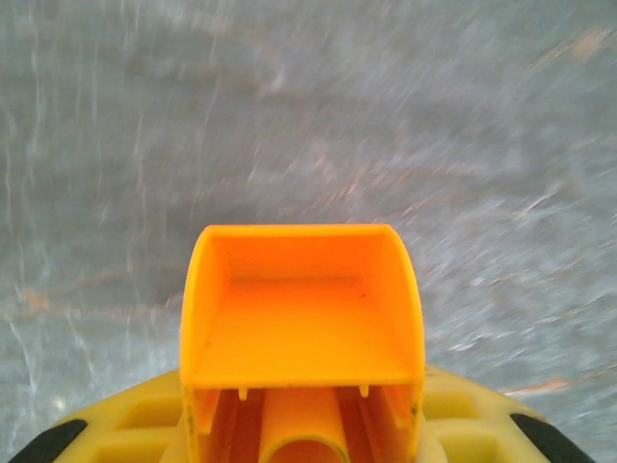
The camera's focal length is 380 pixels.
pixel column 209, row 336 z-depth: 6.3 centimeters
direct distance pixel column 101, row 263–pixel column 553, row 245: 20.2 centimeters
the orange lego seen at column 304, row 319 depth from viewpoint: 6.9 centimeters
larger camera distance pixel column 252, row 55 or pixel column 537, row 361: Pixel column 537, row 361
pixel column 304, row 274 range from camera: 8.7 centimeters
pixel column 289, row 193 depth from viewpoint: 15.7 centimeters
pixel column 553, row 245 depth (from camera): 18.3 centimeters
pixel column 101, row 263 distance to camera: 14.3 centimeters
